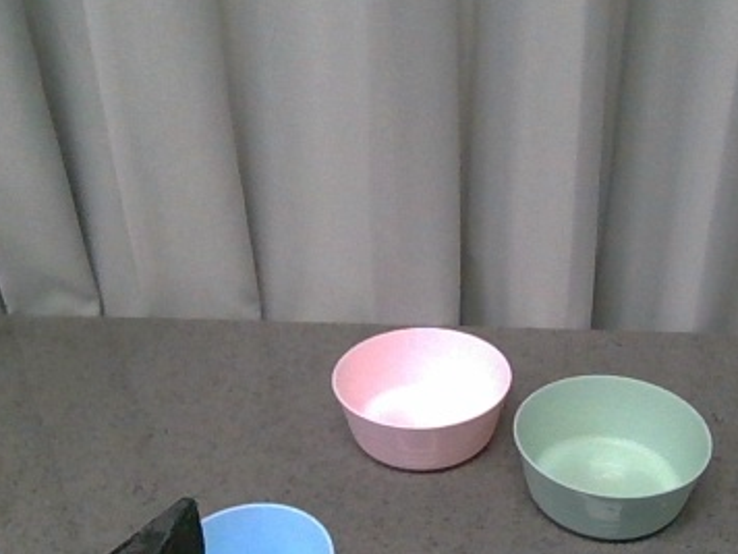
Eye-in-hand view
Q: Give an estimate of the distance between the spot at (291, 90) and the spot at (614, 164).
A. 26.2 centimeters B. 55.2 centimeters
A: A
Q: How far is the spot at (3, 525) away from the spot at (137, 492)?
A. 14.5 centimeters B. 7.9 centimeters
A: B
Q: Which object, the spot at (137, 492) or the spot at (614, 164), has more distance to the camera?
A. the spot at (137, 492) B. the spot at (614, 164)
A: B
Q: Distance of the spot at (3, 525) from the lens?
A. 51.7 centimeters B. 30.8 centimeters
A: A
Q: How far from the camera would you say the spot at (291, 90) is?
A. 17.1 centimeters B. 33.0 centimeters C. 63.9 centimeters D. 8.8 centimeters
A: C
